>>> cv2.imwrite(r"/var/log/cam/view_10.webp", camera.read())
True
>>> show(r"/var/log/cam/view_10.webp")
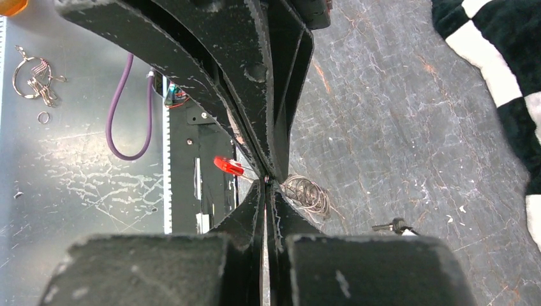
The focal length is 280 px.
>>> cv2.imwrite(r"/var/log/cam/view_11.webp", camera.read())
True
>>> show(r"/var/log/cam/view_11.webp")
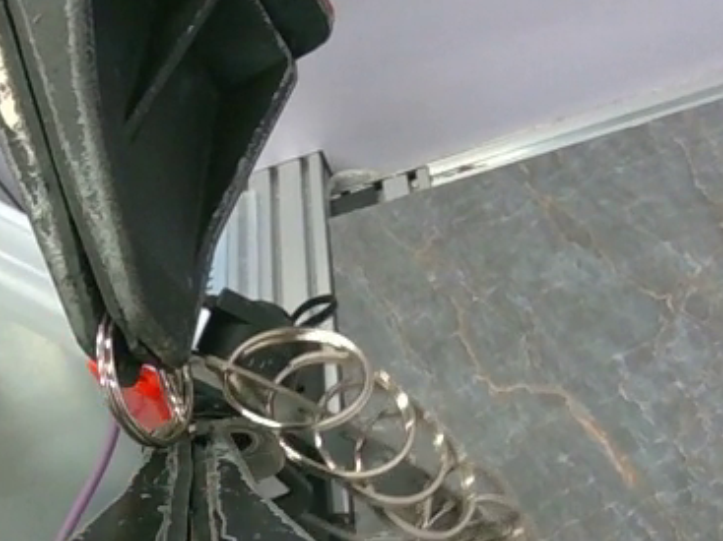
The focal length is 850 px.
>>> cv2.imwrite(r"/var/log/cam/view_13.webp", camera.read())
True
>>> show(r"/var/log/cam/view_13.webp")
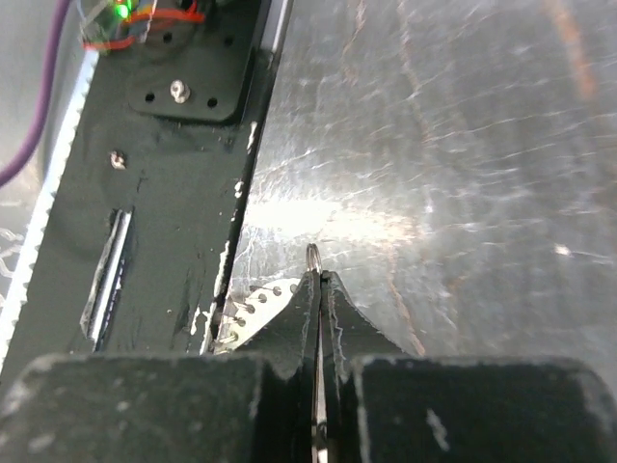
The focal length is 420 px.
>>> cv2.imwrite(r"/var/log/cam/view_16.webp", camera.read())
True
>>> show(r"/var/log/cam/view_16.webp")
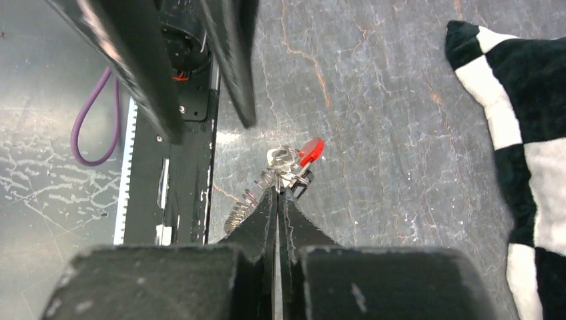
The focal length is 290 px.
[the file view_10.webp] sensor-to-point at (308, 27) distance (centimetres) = 13.0
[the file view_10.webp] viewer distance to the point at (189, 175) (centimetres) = 47.5
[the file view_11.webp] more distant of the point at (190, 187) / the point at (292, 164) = point at (292, 164)
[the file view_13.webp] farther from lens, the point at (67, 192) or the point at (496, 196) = point at (67, 192)
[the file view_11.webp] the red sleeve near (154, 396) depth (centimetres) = 12.4
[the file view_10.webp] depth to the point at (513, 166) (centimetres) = 41.9
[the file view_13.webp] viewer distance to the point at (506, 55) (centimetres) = 21.6
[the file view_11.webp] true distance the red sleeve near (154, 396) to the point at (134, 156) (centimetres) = 3.7
